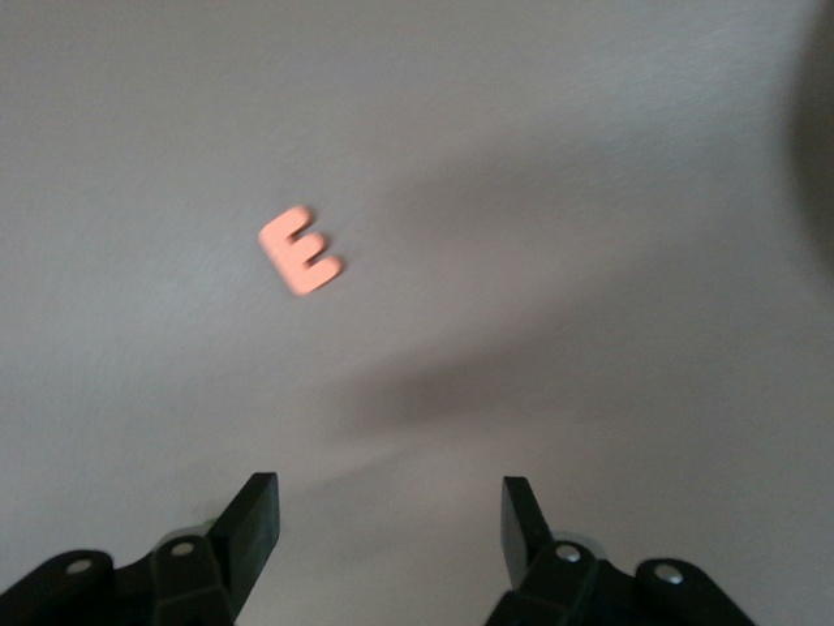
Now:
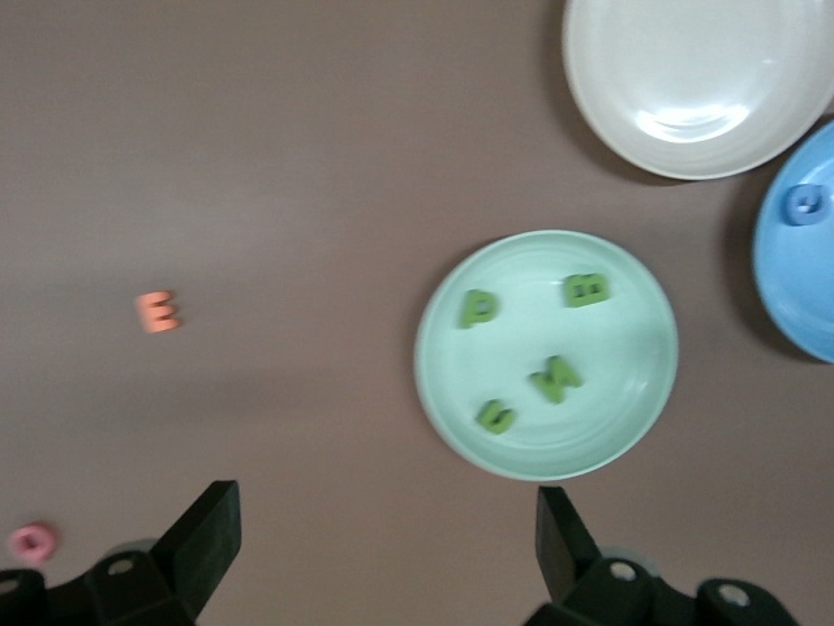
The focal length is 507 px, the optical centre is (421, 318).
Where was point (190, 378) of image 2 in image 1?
[395, 363]
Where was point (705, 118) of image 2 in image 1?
out of view
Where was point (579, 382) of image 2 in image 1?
out of view
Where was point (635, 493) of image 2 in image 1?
out of view
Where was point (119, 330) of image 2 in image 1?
[236, 314]
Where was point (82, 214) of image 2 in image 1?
[104, 105]
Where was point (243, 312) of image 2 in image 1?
[463, 199]
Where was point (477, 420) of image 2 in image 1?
out of view
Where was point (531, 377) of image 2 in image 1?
out of view
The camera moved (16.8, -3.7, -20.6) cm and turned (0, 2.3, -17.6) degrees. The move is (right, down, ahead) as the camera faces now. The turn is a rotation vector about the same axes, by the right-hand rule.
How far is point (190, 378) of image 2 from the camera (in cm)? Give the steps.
In image 1: (395, 363)
Lens distortion: small
With the camera's turn undone = (395, 363) rotated by (0, -2.3, 17.6) degrees = (362, 350)
Parallax in x = 362 - 190 = 172 px
Pixels from centre = 362 - 421 = -59 px
Depth = (focal length * move right - pixels from centre * move ahead) / parallax = (507 * 16.8 - (-59) * (-20.6)) / 172 = (8517.6 - 1215.4) / 172 = 7302.2 / 172 = 42.5 cm
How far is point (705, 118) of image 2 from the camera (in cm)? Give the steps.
In image 1: out of view, so can't triangulate
Depth by eye ~ 37.7 cm
